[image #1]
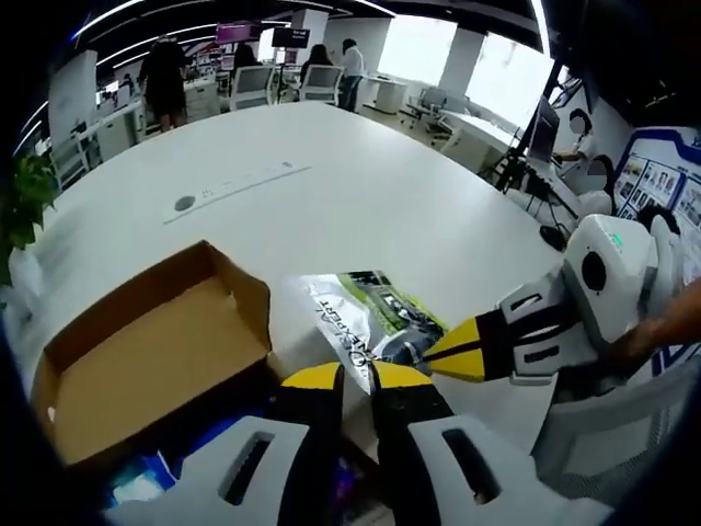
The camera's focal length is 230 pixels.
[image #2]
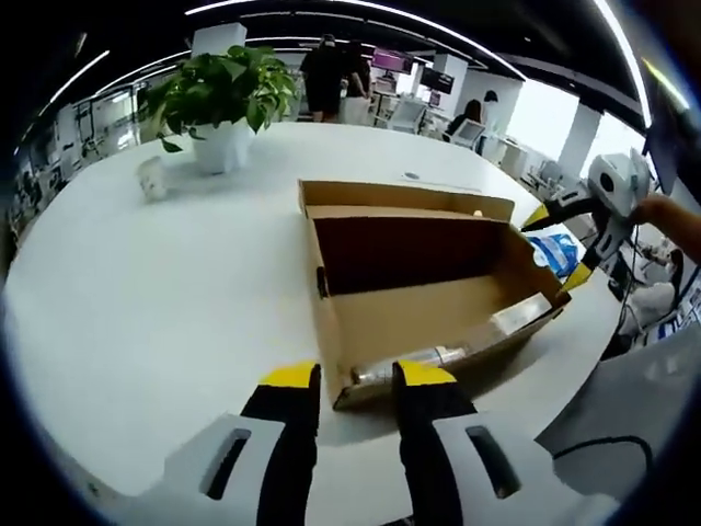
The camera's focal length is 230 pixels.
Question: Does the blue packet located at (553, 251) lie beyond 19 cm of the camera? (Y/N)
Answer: Y

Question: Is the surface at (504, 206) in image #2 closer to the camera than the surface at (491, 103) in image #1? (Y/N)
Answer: Y

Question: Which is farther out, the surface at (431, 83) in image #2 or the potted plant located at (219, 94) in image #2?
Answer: the surface at (431, 83) in image #2

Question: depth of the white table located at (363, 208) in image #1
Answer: roughly 36.4 cm

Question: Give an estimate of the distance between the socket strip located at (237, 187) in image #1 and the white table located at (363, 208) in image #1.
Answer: roughly 22.0 cm

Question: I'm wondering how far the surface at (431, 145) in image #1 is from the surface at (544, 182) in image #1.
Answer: roughly 317.1 cm

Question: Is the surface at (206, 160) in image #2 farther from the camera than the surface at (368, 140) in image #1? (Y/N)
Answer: N

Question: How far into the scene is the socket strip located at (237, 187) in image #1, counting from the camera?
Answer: roughly 34.5 cm

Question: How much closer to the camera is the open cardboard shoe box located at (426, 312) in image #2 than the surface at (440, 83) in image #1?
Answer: 324.0 cm

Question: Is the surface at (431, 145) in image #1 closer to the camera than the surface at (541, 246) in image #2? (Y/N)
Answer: N

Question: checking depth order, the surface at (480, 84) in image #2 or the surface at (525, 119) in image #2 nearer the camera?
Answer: the surface at (525, 119) in image #2

